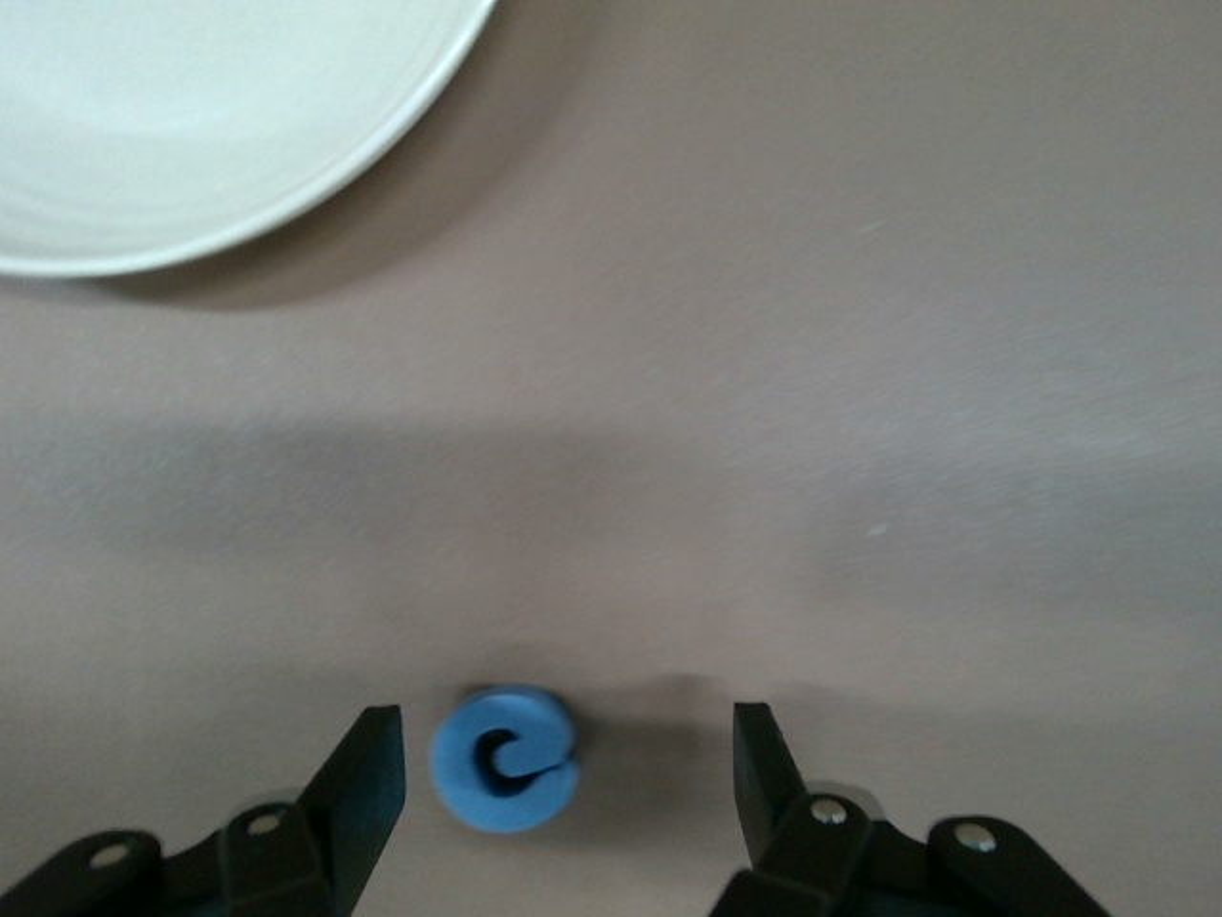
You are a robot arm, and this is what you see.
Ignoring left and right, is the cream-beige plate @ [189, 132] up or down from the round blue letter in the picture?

Up.

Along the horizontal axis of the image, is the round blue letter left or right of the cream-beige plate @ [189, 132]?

Right.

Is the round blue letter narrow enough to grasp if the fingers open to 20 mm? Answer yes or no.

No.

